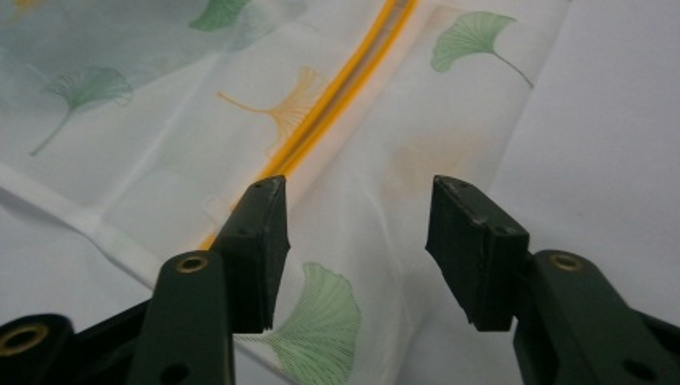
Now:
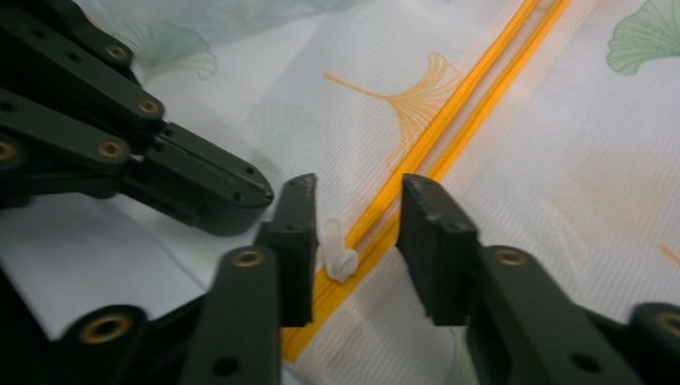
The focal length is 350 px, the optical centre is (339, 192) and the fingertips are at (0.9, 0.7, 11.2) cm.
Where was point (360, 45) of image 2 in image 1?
[246, 68]
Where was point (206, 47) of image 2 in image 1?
[122, 79]
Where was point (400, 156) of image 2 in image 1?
[278, 147]
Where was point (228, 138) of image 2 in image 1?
[142, 151]
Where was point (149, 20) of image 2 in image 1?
[79, 68]
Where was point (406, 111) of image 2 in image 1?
[283, 114]
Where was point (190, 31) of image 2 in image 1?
[110, 69]
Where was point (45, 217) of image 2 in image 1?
out of view
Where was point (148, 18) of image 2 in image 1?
[78, 67]
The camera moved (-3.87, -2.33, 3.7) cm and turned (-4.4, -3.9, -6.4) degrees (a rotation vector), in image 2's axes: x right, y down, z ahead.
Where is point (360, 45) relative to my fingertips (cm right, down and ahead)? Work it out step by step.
Match in image 1: (246, 68)
Lens distortion: small
Corrected for the turn = (246, 68) rotated by (4.4, 3.9, 6.4) degrees = (285, 30)
Parallax in x = 285 - 360 = -75 px
Pixels from centre = 285 - 339 = -54 px
Depth = (focal length × move right - pixels from centre × move ahead) / parallax = (350 × (-3.87) - (-54) × 3.7) / (-75) = (-1354.5 - (-199.8)) / (-75) = -1154.7 / (-75) = 15.4 cm
Right of the camera = (x - centre x) × depth / focal length = (360 - 339) × 15.4 / 350 = 0.9 cm
Down from the camera = (y - centre y) × depth / focal length = (45 - 192) × 15.4 / 350 = -6.5 cm
Offset = (right, down, depth) - fingertips = (0.9, -6.5, 15.4) - (0.9, 0.7, 11.2) = (0.0, -7.2, 4.2) cm
Would the fingertips close on that exact spot? no
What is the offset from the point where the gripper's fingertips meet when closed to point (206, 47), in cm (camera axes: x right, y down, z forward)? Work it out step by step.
Match in image 1: (122, 79)
Lens distortion: small
Corrected for the turn = (122, 79) rotated by (4.4, 3.9, 6.4) degrees = (163, 31)
Parallax in x = 163 - 206 = -43 px
Pixels from centre = 163 - 339 = -176 px
Depth = (focal length × move right - pixels from centre × move ahead) / parallax = (350 × (-3.87) - (-176) × 3.7) / (-43) = (-1354.5 - (-651.2)) / (-43) = -703.3 / (-43) = 16.4 cm
Right of the camera = (x - centre x) × depth / focal length = (206 - 339) × 16.4 / 350 = -6.2 cm
Down from the camera = (y - centre y) × depth / focal length = (47 - 192) × 16.4 / 350 = -6.8 cm
Offset = (right, down, depth) - fingertips = (-6.2, -6.8, 16.4) - (0.9, 0.7, 11.2) = (-7.1, -7.5, 5.2) cm
Would the fingertips close on that exact spot? no
